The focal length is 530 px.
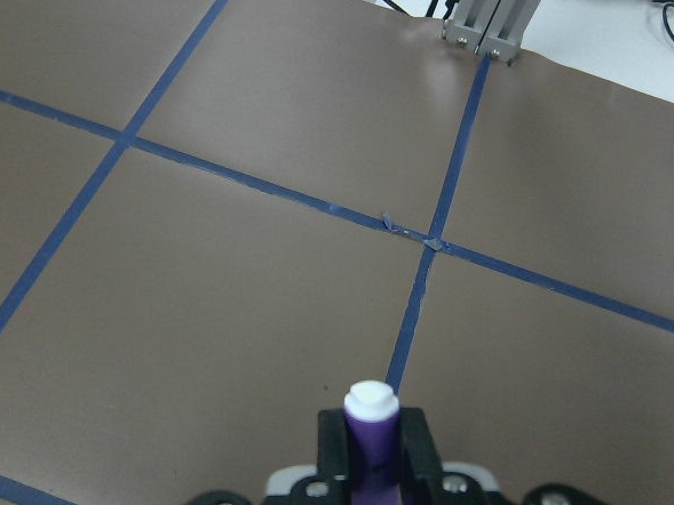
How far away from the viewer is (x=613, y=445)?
1.119 feet

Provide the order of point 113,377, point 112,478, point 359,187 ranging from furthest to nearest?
point 359,187, point 113,377, point 112,478

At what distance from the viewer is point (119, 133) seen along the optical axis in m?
0.399

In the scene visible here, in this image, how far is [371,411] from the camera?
0.144 meters

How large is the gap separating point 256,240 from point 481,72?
26.4cm

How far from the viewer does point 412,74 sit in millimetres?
467

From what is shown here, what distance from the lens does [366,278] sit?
37.2cm

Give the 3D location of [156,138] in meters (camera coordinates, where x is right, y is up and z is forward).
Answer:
(-0.138, 0.087, 0.402)

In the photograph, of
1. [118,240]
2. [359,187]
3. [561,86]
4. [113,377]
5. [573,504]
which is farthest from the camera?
[561,86]

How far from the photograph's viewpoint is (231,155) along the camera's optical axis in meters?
0.404

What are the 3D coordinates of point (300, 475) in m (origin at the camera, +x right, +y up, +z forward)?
(-0.009, -0.053, 0.124)

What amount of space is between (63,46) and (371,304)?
0.331 meters

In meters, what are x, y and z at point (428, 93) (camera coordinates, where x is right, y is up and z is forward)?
(0.079, 0.139, 0.459)

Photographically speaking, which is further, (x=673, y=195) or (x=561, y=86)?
(x=561, y=86)

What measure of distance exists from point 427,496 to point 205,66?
409mm

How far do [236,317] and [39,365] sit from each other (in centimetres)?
12.0

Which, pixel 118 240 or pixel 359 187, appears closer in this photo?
pixel 118 240

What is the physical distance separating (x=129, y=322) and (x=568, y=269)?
12.29 inches

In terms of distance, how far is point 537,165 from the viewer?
17.25 inches

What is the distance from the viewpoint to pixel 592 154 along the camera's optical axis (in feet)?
1.479

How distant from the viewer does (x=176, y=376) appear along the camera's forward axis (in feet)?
1.068

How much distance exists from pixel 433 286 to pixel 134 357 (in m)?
0.204
